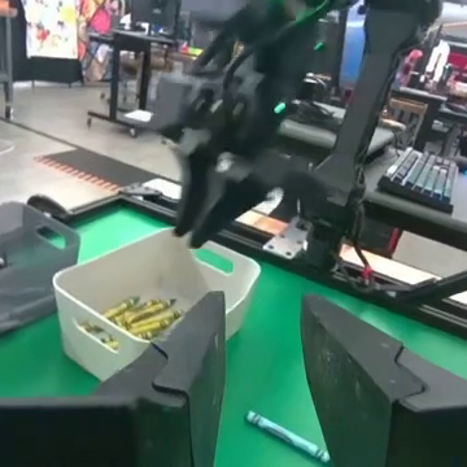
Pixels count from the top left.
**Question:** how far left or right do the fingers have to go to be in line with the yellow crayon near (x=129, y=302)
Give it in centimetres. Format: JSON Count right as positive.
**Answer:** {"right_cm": -12.6}

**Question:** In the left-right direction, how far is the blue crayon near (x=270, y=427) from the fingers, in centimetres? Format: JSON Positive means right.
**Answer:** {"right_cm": 2.8}

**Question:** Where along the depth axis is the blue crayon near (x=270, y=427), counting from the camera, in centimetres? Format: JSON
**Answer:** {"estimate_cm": 37.4}

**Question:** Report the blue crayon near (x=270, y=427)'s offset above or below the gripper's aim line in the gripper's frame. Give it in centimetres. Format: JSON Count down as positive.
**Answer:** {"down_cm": 23.1}

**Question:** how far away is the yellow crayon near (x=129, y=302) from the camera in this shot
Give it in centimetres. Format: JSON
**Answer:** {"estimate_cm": 49.2}

